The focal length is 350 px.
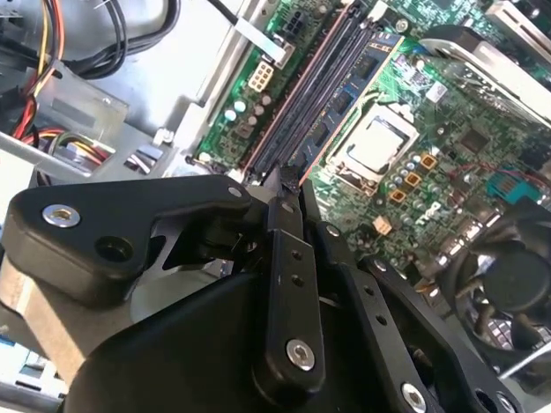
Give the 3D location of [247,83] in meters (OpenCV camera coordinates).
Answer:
(-0.021, -0.090, 0.254)

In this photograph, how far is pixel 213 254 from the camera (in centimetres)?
10.7

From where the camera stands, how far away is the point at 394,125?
10.51 inches

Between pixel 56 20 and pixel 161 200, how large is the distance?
18.5 centimetres

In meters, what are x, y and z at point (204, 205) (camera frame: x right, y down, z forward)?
(-0.020, 0.000, 0.098)

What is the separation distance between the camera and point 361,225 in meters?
0.316

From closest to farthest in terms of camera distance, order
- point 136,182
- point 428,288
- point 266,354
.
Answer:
point 266,354 → point 136,182 → point 428,288

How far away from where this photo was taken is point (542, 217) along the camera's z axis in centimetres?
23.0

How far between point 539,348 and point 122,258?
22.8cm

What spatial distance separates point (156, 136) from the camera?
0.267 meters

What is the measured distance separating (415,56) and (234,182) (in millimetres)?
200

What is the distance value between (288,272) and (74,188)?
0.173 ft

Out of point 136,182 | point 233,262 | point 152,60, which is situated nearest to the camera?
point 136,182

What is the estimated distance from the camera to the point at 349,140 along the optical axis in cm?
27.3

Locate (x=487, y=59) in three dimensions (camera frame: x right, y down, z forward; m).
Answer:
(0.114, -0.079, 0.186)

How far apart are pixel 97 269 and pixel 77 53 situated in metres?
0.250

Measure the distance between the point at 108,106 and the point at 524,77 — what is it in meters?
0.245

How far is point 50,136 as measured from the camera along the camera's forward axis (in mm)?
244

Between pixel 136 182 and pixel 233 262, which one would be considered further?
pixel 233 262

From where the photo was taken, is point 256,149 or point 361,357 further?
point 256,149

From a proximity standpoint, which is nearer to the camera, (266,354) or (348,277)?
(266,354)

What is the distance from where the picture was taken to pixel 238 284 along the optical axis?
83mm

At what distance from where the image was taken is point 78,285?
6.5cm
